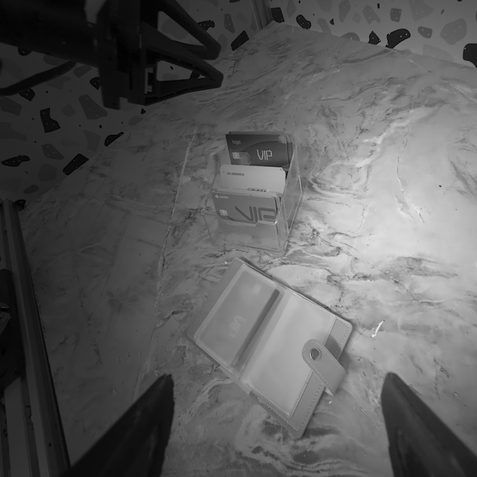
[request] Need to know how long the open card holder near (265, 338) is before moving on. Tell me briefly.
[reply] 0.165 m, roughly.
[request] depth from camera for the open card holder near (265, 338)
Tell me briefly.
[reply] Around 0.272 m.
